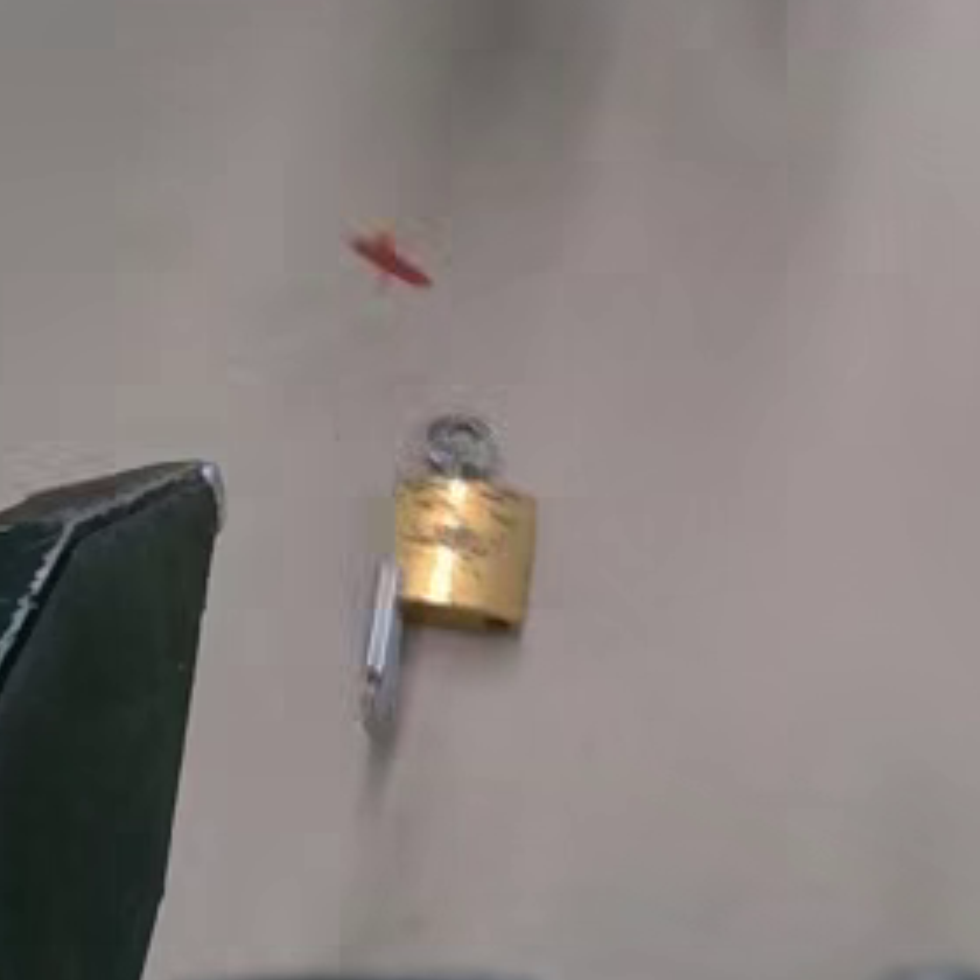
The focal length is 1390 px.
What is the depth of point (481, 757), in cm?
21.1
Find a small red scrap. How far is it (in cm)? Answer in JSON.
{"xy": [372, 246], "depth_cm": 25.4}
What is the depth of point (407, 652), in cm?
21.7
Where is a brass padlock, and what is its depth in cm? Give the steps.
Location: (467, 526)
Edges: (397, 523), (533, 523)
Span in the image = 533 - 397 = 136 px
True span: about 2.3 cm
Distance = focal length * true span / span in the image = 1390 * 2.3 / 136 = 23.5 cm
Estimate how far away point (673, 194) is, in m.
0.276
